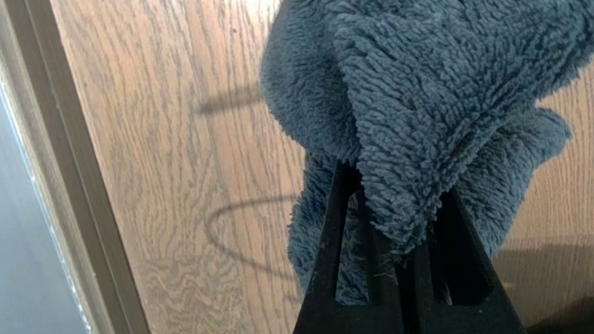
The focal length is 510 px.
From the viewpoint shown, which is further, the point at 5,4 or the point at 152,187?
the point at 152,187

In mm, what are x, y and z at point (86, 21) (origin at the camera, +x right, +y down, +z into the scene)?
(-186, -130, 473)

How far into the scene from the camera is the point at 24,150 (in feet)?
1.452

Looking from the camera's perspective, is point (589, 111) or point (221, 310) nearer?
point (589, 111)

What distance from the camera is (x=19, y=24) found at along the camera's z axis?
42.9 cm

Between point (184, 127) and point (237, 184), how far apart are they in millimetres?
75

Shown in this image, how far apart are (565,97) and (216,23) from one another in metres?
0.328

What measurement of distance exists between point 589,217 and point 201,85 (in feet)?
1.349

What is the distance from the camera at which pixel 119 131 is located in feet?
1.682

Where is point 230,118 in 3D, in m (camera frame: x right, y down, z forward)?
(-0.062, -0.046, 0.497)

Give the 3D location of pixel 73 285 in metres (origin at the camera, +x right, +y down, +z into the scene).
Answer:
(-0.210, 0.112, 0.497)

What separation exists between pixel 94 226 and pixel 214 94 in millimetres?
177

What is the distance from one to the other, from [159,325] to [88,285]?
12.6 cm

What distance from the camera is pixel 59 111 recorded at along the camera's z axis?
1.549ft

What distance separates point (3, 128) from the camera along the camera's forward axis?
42.7 cm

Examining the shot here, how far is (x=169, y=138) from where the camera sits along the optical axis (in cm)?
51.1

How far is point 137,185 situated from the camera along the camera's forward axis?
1.753ft

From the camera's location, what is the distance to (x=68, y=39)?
481mm

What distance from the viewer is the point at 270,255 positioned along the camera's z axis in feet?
1.810

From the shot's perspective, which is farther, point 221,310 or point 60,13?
point 221,310

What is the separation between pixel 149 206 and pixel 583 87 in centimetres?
44.2
